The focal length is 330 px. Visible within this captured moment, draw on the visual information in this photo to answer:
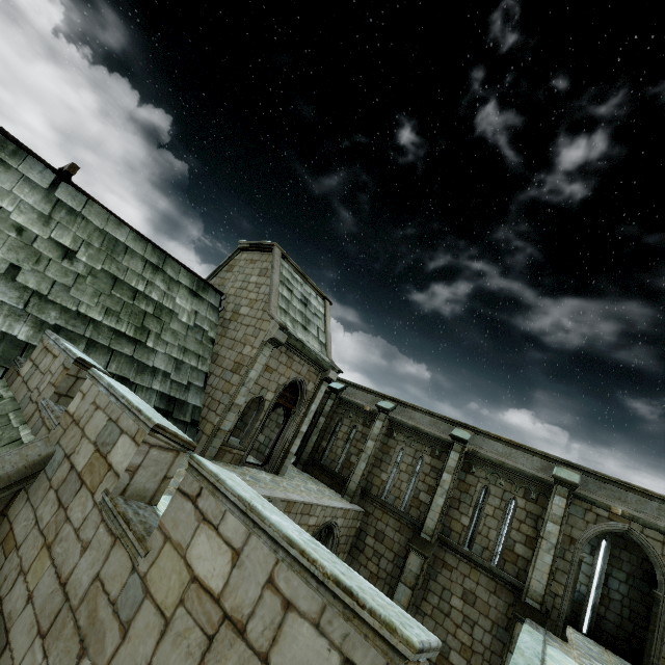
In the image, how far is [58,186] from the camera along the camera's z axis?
30.8ft

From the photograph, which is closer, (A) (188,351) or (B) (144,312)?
(B) (144,312)

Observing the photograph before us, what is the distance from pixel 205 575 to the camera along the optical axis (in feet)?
8.45

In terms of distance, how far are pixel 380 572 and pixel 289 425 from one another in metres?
7.05

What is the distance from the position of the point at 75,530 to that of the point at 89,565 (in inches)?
22.5

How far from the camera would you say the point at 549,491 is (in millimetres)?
12039

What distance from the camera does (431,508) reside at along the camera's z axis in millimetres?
13359

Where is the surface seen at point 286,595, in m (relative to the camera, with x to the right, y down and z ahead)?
(-0.31, 1.75, 2.21)

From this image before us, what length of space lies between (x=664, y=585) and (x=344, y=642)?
13.5 meters

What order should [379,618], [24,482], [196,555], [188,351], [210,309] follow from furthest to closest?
1. [210,309]
2. [188,351]
3. [24,482]
4. [196,555]
5. [379,618]

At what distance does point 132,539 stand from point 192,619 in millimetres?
1060

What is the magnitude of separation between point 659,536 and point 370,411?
10.7 m

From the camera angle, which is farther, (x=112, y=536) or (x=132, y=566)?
(x=112, y=536)

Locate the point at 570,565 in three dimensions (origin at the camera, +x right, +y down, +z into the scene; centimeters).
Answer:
(770, 753, 1073)

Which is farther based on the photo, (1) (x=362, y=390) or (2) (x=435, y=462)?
(1) (x=362, y=390)

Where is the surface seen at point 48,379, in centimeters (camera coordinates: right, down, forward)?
(-504, 84, 590)

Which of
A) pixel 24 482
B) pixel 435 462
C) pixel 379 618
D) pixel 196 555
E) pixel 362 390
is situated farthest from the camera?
pixel 362 390

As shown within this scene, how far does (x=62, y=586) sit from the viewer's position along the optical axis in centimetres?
332

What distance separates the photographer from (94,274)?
955cm

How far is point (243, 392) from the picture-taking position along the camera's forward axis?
11109 mm

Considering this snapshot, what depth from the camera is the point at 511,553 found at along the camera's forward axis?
11.8 meters

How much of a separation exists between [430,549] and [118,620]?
12.6 m

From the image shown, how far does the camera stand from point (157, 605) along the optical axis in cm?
266
